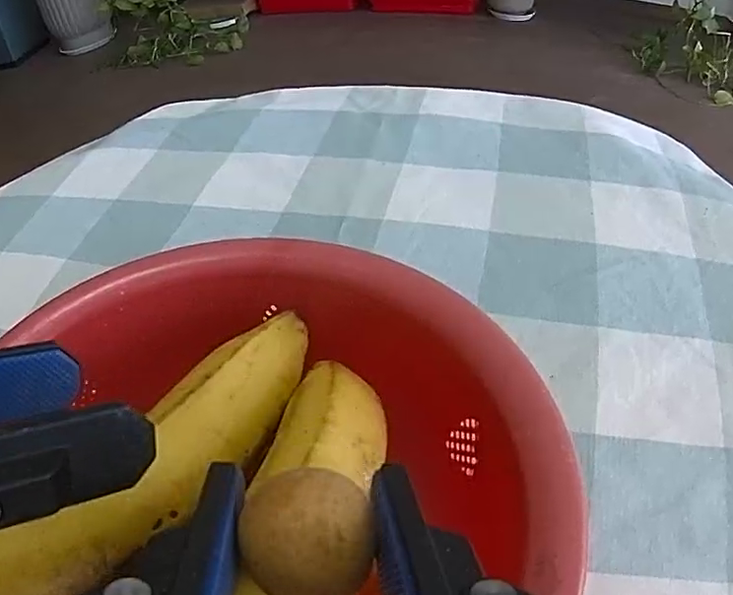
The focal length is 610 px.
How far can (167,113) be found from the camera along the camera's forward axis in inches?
16.59

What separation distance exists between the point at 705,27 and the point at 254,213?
1634 mm

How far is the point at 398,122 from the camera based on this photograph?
36.5cm

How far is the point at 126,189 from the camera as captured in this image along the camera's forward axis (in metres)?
0.341

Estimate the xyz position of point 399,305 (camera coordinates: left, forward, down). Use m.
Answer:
(-0.010, 0.183, 0.003)

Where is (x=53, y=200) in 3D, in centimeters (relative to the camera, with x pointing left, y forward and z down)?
(19.6, 34.1, -6.4)

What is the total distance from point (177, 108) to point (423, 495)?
1.192 ft

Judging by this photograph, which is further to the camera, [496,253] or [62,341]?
[496,253]

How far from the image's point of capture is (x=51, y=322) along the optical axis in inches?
7.39

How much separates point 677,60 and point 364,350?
1682 mm

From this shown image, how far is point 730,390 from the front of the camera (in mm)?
209

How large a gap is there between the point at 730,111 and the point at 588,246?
4.651 ft

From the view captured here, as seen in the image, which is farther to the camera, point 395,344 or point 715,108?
point 715,108

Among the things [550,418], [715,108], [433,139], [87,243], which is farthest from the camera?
[715,108]

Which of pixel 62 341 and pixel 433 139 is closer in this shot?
pixel 62 341

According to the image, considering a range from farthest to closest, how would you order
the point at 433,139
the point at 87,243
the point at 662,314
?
1. the point at 433,139
2. the point at 87,243
3. the point at 662,314

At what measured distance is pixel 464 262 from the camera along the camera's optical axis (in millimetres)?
272

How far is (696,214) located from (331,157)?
208 mm

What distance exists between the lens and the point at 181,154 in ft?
1.192

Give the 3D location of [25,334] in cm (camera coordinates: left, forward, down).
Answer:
(11.7, 18.4, 1.2)

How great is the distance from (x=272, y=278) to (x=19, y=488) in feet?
0.402

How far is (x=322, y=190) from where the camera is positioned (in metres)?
0.321

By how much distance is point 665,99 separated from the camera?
1.347 meters
